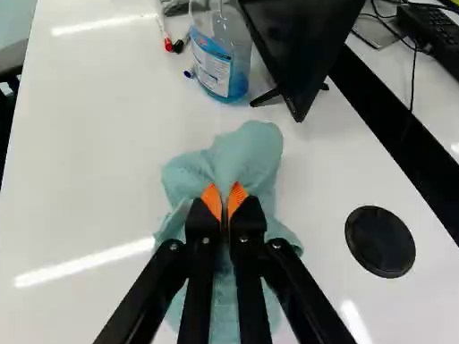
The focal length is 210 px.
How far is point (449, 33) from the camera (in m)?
0.43
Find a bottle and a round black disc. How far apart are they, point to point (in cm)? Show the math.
Bottle: pixel (221, 43), depth: about 29.2 cm
Round black disc: pixel (378, 239), depth: about 27.6 cm
Offset in the image plane: about 33.2 cm
Depth offset = 29.2 - 27.6 = 1.6 cm
Straight-line distance = sqrt(offset in the image plane^2 + depth offset^2) = sqrt(33.2^2 + 1.6^2) = 33.2 cm
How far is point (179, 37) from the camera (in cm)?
47.9
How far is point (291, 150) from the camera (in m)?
0.34
